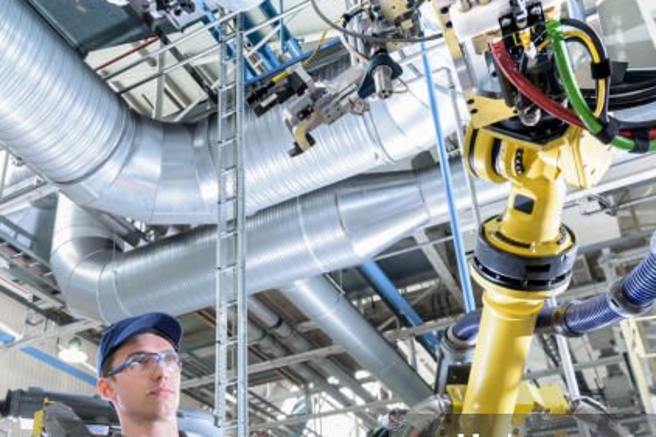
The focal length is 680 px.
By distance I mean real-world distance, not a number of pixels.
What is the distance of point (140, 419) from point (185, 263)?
13.9ft

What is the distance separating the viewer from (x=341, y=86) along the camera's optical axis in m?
2.73

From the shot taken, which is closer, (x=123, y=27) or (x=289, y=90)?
(x=289, y=90)

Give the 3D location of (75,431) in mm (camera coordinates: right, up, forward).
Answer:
(-968, -811, 2421)

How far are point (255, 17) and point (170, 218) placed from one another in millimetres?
2040

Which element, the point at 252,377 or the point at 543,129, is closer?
the point at 543,129

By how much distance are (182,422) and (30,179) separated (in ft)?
14.5

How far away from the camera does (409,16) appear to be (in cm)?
264

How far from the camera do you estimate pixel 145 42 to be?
545 centimetres

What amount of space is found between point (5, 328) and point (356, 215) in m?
5.41

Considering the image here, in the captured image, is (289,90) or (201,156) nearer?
(289,90)

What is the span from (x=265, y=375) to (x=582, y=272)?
15.3ft

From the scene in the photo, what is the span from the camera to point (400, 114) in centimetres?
484

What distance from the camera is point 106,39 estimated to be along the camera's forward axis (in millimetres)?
4869

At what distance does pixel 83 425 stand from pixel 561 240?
188 centimetres

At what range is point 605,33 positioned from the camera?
21.3 ft

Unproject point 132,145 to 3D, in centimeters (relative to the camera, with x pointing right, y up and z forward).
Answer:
(-148, 53, 503)

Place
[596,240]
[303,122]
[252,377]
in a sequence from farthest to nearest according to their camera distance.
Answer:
1. [252,377]
2. [596,240]
3. [303,122]

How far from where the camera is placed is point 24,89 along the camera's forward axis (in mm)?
4092

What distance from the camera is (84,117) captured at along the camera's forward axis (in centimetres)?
455

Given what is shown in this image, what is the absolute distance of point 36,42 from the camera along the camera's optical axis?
413 cm

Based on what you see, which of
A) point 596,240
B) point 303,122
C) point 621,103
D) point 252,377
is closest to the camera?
point 621,103

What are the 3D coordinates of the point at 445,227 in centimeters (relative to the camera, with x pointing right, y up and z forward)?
(124, -15, 791)
